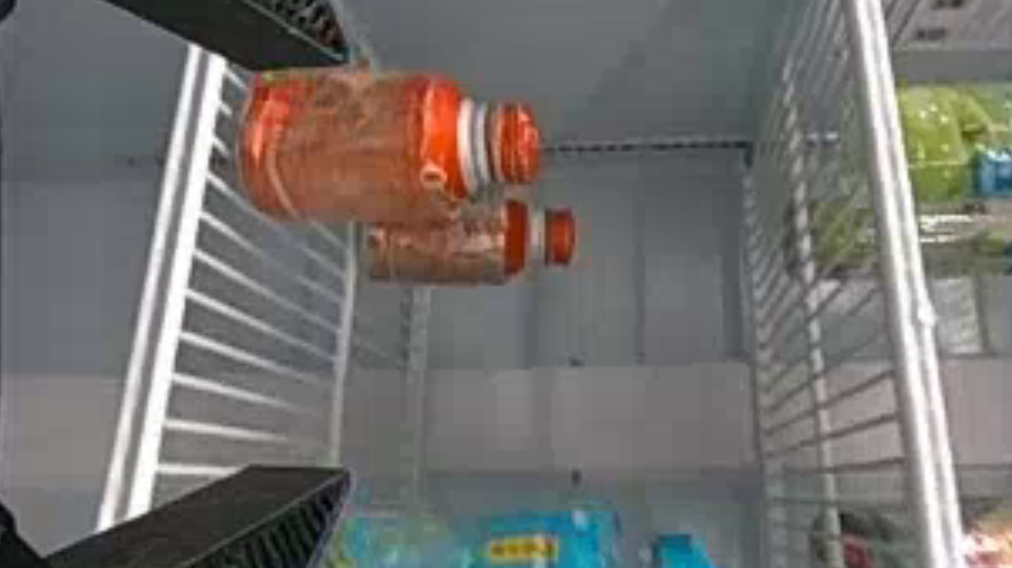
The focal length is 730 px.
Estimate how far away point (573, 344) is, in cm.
63.5
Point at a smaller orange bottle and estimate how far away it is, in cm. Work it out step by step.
Position in the image: (472, 253)
Edges: (368, 243), (573, 243)
Apparent size = 573 − 368 = 205 px
True size ≈ 12.5 cm
Distance from the camera = focal length × true size ÷ apparent size = 730 × 12.5 ÷ 205 = 44.5 cm
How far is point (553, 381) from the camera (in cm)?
60.5
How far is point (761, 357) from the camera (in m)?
0.593
